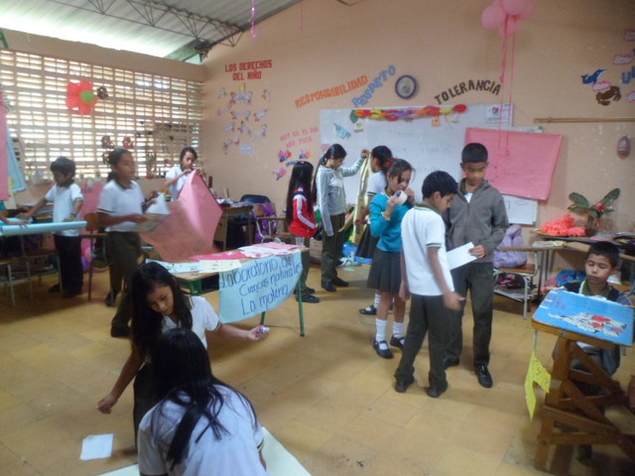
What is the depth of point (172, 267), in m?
3.044
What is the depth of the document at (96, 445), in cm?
232.8
